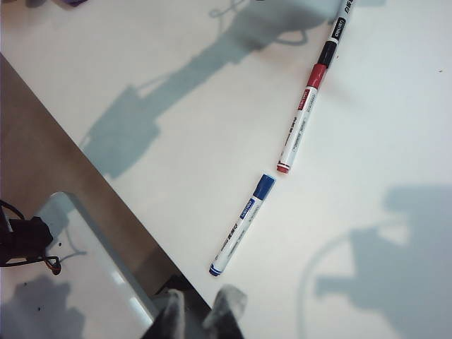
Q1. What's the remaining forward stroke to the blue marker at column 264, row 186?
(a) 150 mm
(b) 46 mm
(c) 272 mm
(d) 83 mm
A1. (c)

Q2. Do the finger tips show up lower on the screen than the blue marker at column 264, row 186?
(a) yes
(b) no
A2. (a)

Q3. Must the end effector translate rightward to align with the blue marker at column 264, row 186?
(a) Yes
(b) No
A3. (a)

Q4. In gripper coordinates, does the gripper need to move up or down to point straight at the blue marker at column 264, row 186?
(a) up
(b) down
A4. (b)

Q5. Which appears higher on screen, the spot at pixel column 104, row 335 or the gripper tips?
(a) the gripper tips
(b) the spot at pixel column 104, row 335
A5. (a)

